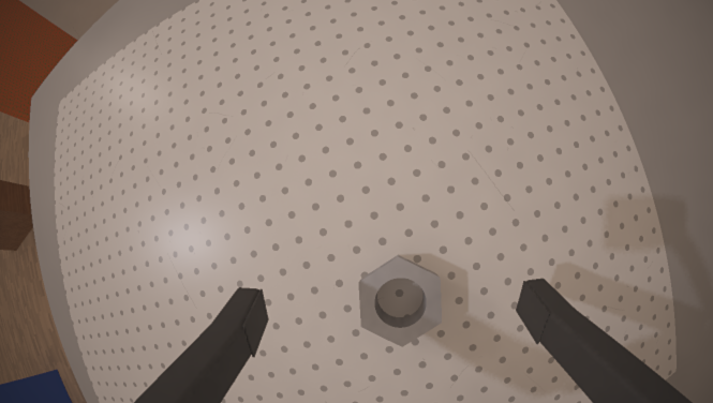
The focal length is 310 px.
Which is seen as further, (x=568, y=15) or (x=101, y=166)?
(x=101, y=166)

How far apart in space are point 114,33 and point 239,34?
14.9 centimetres

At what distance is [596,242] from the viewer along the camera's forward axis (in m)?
0.12

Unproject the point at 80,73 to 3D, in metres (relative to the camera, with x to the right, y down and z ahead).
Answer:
(-0.250, -0.113, 0.190)

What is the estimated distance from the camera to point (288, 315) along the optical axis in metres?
0.14

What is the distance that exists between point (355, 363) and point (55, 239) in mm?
252

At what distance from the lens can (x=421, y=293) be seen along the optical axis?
0.437ft

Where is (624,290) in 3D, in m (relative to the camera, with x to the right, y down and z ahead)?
(0.140, 0.048, 0.118)

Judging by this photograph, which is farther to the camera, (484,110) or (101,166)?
(101,166)

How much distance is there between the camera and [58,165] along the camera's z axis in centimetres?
17.8

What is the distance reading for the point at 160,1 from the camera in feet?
0.60

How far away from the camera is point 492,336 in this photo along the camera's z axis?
12.6 centimetres

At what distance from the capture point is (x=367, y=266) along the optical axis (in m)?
0.14

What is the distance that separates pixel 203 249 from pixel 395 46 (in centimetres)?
14.5

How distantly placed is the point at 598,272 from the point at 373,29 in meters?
0.17

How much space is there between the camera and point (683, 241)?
11.4cm
